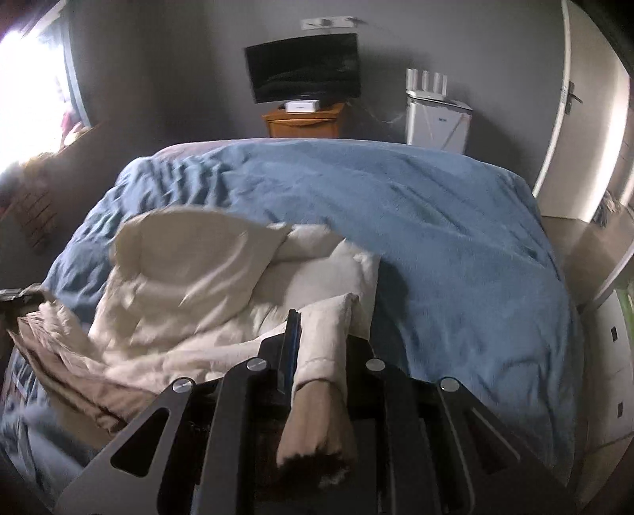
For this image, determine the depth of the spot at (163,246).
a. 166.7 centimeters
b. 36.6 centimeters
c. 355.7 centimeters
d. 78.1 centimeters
b
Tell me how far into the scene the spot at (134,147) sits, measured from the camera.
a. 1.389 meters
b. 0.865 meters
a
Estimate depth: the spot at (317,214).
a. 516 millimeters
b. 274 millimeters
a
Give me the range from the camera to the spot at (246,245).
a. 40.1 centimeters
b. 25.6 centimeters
a
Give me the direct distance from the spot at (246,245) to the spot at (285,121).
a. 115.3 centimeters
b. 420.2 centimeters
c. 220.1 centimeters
a
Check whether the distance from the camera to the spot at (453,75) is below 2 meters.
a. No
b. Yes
b
